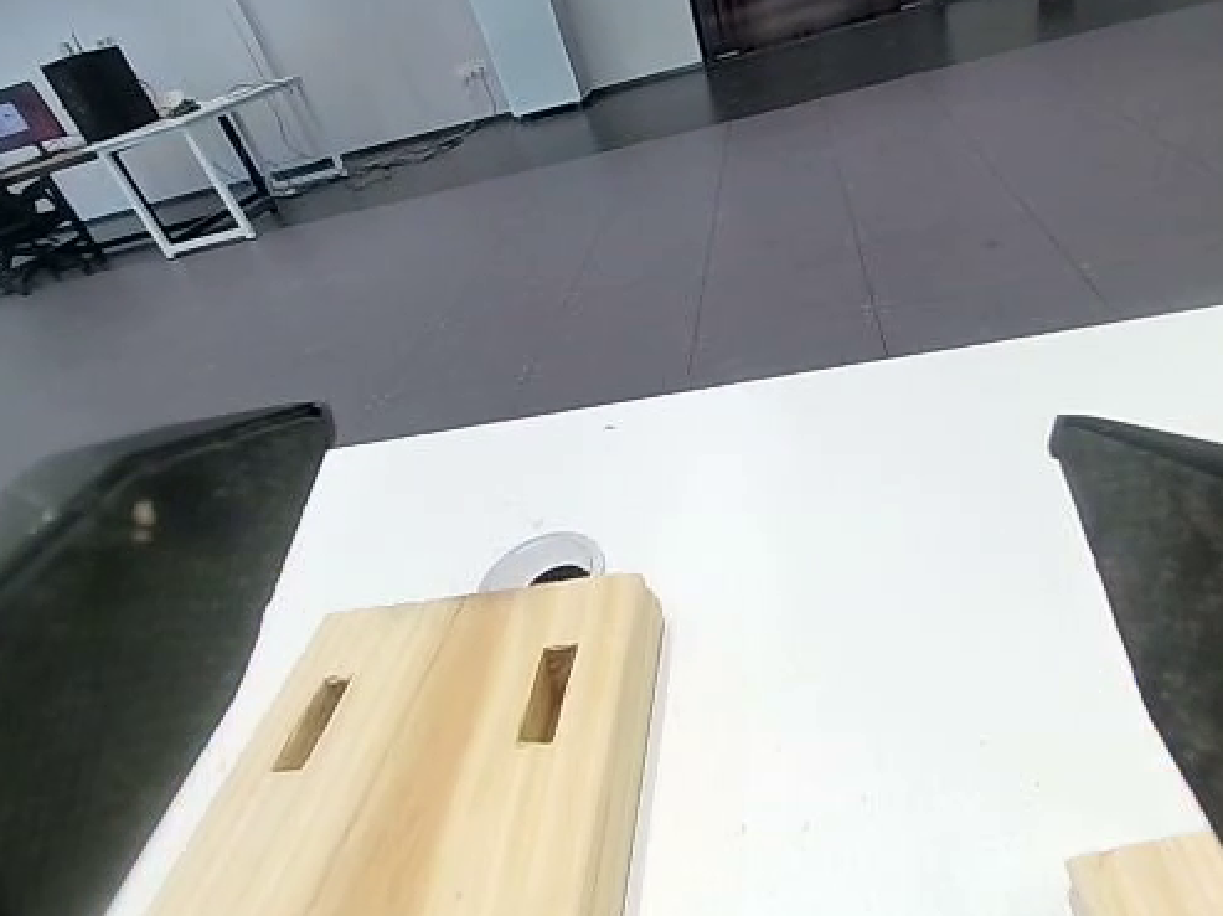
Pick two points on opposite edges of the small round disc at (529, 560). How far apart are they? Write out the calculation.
True span ≈ 5.2 cm
Opposite edges: (491, 567), (601, 549)
Span in the image = √((601 − 491)² + (567 − 549)²) = 111 px
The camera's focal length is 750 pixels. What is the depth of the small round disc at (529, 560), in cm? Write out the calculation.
Distance from the camera = focal length × true span / span in the image = 750 × 5.2 / 111 = 35.1 cm
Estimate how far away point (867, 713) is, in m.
0.240
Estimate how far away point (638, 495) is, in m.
0.366
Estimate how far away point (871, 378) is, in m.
0.406
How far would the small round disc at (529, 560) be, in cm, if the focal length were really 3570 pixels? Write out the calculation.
Distance from the camera = focal length × true span / span in the image = 3570 × 5.2 / 111 = 167.2 cm
